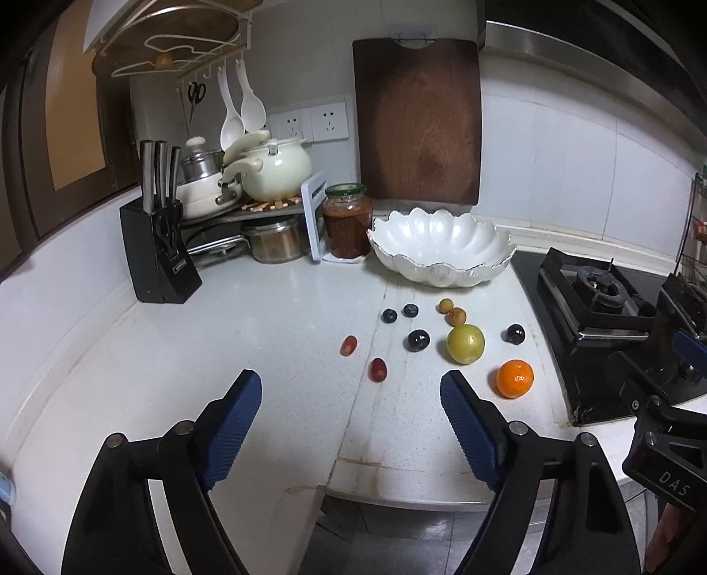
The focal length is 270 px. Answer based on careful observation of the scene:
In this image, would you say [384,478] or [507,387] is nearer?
[384,478]

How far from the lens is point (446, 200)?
1.810 ft

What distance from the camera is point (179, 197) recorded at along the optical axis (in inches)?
19.60

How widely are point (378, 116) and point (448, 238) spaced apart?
1.035 ft

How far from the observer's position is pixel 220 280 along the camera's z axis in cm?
55.2

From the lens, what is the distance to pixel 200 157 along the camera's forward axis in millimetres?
481

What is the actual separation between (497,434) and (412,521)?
0.734 ft

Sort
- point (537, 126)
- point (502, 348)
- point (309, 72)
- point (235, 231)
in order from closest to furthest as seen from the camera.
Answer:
point (502, 348) < point (537, 126) < point (309, 72) < point (235, 231)

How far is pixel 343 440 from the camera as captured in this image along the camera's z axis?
247 mm

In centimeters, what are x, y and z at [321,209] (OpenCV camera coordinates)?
(-5.7, -18.4, 52.7)

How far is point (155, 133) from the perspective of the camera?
1.565ft

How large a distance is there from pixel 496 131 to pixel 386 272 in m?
0.412

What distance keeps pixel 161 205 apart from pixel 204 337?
261mm

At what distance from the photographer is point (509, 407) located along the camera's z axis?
0.814 feet

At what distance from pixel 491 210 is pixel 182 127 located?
838 mm

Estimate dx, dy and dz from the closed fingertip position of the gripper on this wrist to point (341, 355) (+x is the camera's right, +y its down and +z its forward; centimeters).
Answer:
(-1.1, 3.6, 21.6)

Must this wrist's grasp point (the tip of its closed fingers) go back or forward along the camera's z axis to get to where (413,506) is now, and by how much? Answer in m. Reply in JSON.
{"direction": "forward", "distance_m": 0.058}

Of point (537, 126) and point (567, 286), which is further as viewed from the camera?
point (537, 126)

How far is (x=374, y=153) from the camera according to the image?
1.749 ft

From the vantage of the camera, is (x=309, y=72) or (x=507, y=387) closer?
(x=507, y=387)

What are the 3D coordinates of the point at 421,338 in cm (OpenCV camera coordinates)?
(8.9, 4.8, 32.9)

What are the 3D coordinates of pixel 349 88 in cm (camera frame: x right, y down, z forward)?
(-0.1, -47.4, 47.2)

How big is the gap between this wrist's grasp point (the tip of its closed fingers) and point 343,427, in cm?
16.2

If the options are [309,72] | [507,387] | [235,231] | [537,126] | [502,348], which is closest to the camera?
[507,387]

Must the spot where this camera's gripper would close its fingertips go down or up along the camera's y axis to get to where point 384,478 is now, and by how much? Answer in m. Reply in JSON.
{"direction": "down", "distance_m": 0.129}

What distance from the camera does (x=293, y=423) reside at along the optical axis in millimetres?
267

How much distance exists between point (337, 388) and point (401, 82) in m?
0.578
